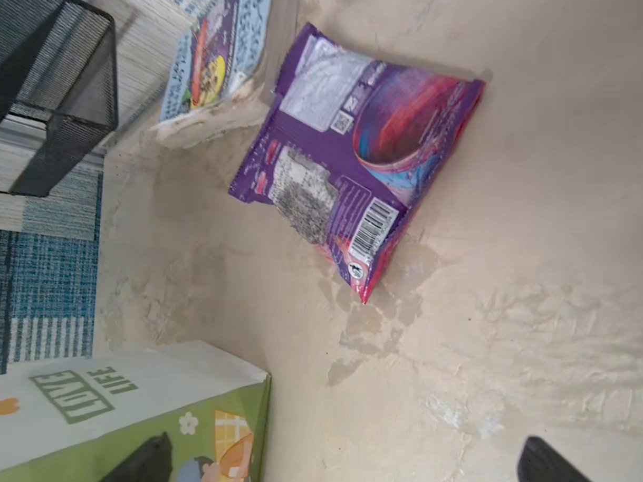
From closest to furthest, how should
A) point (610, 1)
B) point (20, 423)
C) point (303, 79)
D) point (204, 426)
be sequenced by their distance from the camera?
point (610, 1)
point (20, 423)
point (204, 426)
point (303, 79)

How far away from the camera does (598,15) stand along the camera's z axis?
157 mm

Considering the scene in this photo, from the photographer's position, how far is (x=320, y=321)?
10.33 inches

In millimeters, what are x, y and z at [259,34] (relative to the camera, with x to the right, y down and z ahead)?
(-50, -160, 308)

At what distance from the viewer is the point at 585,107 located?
0.515ft

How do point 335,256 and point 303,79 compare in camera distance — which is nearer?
point 335,256

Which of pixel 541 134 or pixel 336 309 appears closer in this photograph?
pixel 541 134

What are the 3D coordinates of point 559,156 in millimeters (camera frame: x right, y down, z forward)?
(113, -37, 163)

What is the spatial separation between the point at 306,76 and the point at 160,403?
0.751 feet

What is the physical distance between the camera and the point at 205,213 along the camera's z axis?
1.317 ft

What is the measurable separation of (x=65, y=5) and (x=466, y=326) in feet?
1.56

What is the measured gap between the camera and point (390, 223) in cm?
20.6

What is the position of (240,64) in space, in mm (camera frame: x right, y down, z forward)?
(-70, -144, 324)

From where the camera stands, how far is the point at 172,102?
42.0cm

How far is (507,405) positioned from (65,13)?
517 mm

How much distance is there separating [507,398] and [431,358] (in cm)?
4.3

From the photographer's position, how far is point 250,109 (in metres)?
0.31

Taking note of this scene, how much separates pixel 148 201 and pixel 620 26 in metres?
0.53

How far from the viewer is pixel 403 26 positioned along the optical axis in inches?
9.39

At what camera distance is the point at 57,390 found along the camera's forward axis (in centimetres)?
23.3

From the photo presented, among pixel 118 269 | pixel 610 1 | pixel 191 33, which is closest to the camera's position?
pixel 610 1

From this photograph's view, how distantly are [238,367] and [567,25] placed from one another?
0.31m

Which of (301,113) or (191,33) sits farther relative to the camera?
(191,33)
